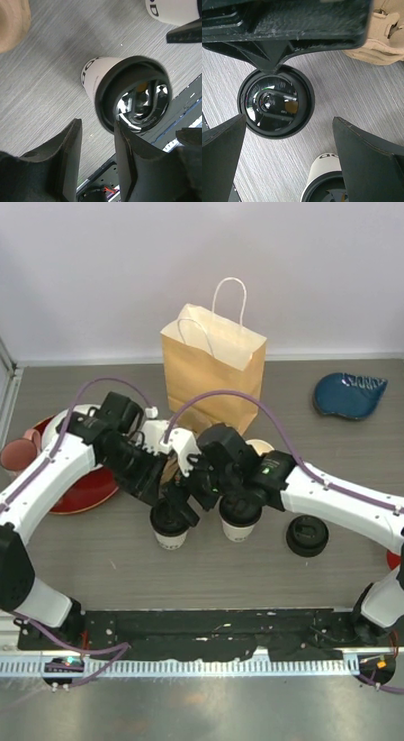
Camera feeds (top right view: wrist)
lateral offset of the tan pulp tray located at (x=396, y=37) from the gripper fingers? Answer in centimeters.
right by 15.2 centimeters
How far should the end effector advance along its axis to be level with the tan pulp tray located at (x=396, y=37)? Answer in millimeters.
137 millimeters
